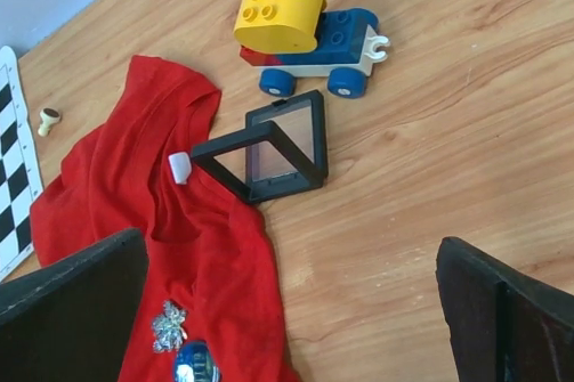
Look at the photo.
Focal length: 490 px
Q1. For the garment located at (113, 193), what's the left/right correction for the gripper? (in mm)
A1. 162 mm to the left

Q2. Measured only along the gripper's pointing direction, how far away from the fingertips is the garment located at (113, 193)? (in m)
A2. 0.178 m

